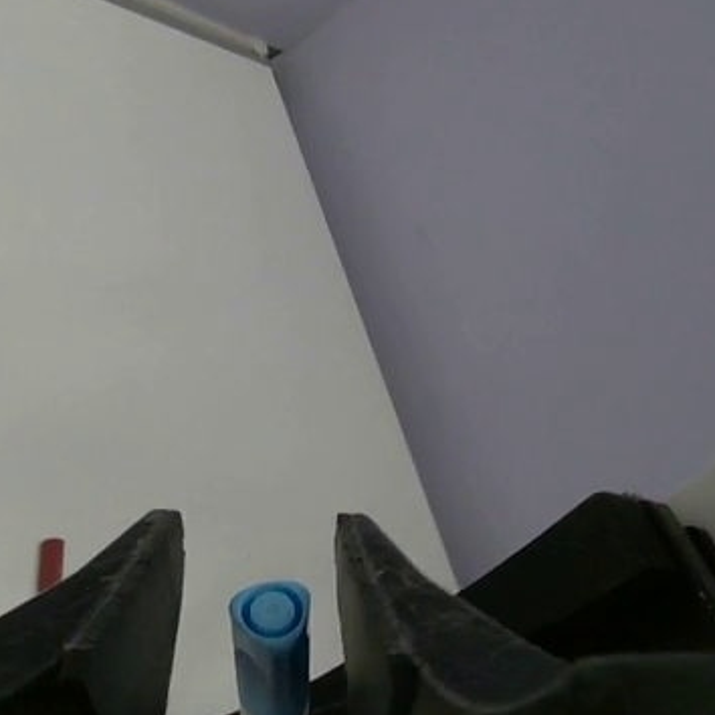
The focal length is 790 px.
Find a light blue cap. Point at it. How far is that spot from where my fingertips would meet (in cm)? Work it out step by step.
Where the fingertips would meet: pixel (257, 525), depth ≈ 14.9 cm
Light blue cap: pixel (267, 647), depth ≈ 12.4 cm
Forward = object depth - fingertip depth = 12.4 - 14.9 = -2.5 cm
Right of the fingertips ≈ 0.3 cm
Down from the fingertips ≈ 1.6 cm
Total distance = sqrt(forward^2 + right^2 + down^2) = sqrt((-2.5)^2 + 0.3^2 + 1.6^2) = 3.0 cm
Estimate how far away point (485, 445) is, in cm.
80.0
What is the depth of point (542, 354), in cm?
75.5
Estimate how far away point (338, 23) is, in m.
0.821
